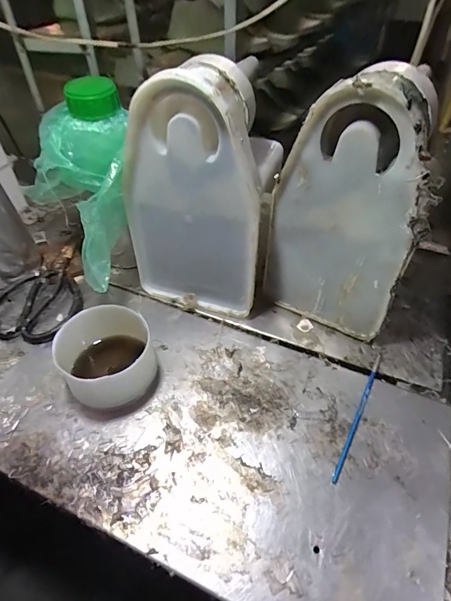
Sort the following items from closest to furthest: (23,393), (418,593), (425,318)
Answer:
1. (418,593)
2. (23,393)
3. (425,318)

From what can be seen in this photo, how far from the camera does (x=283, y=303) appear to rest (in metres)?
0.47

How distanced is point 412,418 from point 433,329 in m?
0.13

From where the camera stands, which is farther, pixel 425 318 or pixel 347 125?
pixel 425 318

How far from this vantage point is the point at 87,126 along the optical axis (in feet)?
1.30

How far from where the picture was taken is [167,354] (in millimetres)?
424

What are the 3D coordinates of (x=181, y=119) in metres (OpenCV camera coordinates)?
(-0.038, -0.159, 0.331)

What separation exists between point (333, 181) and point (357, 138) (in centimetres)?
4.6

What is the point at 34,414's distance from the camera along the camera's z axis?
1.241 feet

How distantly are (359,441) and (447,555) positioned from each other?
0.335 feet

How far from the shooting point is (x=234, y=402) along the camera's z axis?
1.262ft

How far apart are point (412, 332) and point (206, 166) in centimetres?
29.9

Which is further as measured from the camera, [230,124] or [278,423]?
[278,423]

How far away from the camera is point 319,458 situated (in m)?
0.35

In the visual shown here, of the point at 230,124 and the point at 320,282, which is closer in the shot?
the point at 230,124

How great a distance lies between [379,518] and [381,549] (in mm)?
23

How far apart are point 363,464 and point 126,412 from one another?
22.9cm

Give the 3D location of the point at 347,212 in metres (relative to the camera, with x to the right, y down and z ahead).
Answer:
(0.116, -0.084, 0.362)

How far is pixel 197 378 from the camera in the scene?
0.40 m

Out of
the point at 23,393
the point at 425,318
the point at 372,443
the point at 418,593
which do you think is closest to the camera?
the point at 418,593

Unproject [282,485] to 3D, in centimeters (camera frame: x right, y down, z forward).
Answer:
(4.9, 16.1, 33.0)

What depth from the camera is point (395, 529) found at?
30.8 centimetres

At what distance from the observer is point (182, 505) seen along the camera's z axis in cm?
32.2
